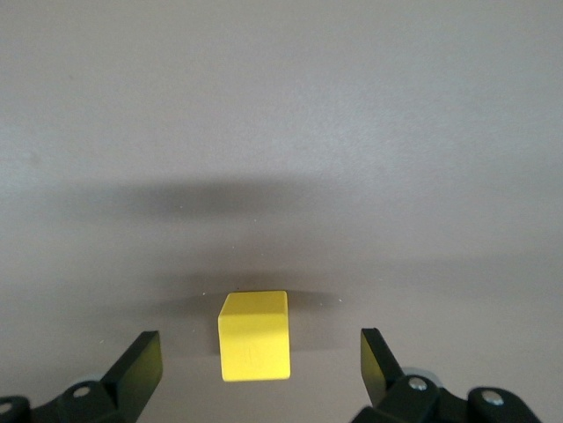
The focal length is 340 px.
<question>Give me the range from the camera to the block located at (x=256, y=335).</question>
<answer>25.1 centimetres</answer>
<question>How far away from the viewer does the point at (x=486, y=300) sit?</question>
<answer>28.9 centimetres</answer>
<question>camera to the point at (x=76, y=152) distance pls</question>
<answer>27.5 centimetres</answer>
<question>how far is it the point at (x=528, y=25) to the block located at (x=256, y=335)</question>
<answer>31.3 centimetres</answer>
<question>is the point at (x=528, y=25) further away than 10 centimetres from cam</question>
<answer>yes</answer>
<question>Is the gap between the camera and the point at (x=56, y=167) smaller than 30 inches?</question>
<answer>yes</answer>
